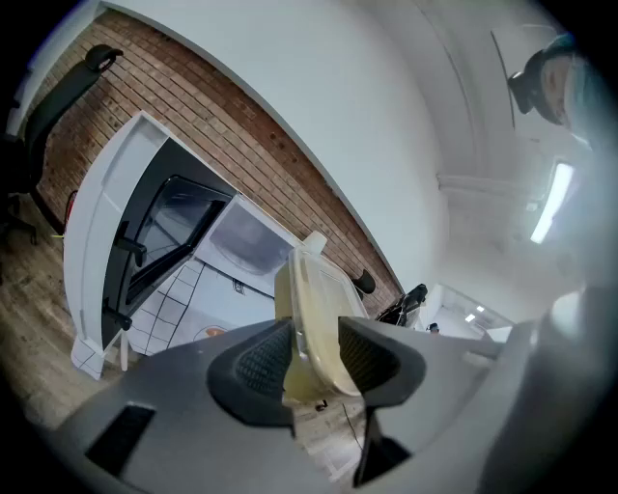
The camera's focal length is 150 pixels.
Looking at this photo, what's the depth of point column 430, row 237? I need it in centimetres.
181.4 cm.
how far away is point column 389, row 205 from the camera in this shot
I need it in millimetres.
1156 mm.
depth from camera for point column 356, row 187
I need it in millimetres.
937 mm.
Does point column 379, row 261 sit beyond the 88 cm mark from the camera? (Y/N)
Y.
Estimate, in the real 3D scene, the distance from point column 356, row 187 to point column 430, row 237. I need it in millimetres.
1722 mm.
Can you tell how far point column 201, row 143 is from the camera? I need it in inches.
22.4 in.
